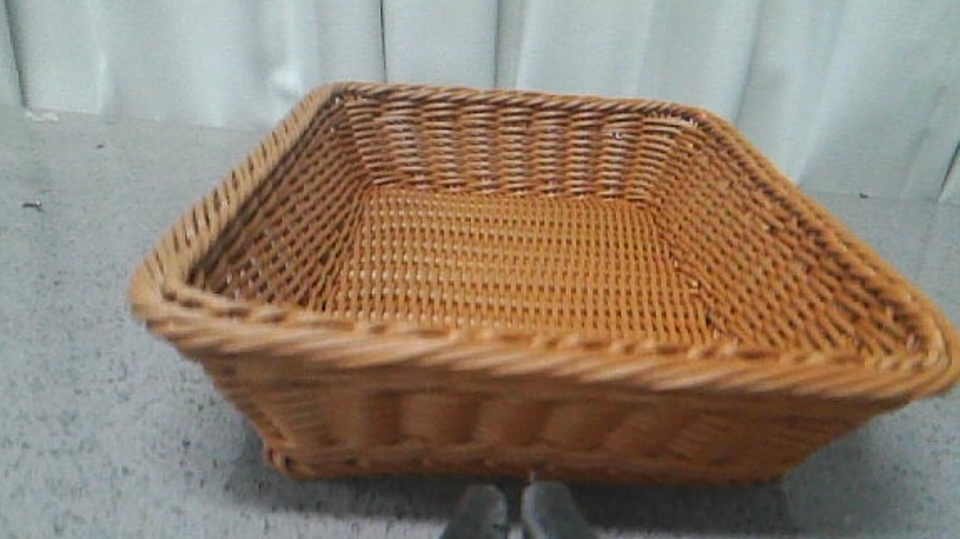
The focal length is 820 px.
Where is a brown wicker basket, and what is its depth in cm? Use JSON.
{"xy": [546, 339], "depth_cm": 21.7}
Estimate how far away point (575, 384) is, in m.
0.215
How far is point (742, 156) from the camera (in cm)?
41.3
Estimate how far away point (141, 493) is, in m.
0.251
